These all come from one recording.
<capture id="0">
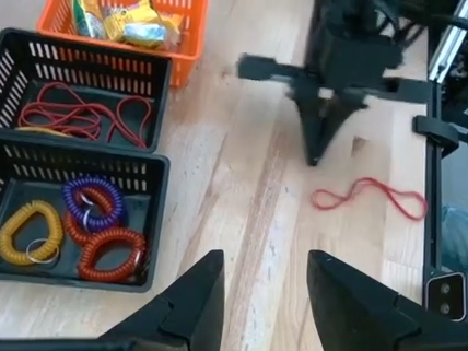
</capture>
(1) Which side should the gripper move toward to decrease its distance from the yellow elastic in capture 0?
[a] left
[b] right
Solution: [a] left
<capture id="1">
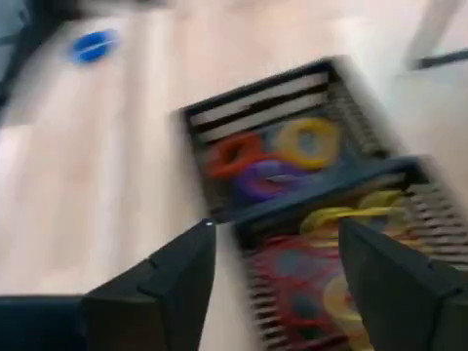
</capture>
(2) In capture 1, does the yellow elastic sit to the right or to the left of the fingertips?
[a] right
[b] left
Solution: [a] right
